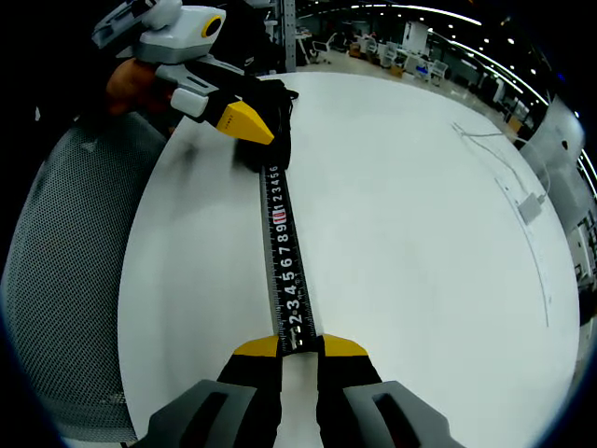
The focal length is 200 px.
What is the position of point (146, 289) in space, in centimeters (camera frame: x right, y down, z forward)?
(-14.1, 4.7, 13.7)

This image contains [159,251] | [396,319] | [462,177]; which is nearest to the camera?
[396,319]

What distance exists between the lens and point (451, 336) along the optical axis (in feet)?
0.379

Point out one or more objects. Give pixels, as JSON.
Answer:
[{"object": "grey mesh chair", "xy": [56, 281]}]

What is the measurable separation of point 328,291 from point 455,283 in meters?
0.121

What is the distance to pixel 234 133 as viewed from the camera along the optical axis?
14.7cm

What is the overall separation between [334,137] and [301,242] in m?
0.146

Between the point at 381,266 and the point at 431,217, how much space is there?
83 mm

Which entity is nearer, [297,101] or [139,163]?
[139,163]

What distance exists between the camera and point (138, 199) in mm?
215

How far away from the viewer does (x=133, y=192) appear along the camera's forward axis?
0.208 m

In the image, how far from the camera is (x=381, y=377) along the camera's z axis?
10.8cm

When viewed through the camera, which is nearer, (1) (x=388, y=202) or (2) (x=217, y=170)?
(1) (x=388, y=202)

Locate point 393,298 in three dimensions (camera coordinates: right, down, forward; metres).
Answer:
(0.071, 0.046, 0.135)

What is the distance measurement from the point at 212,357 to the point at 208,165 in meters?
0.198

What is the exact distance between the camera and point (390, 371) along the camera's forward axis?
11.0 centimetres

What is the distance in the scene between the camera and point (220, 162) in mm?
204

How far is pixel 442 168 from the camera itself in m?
0.200
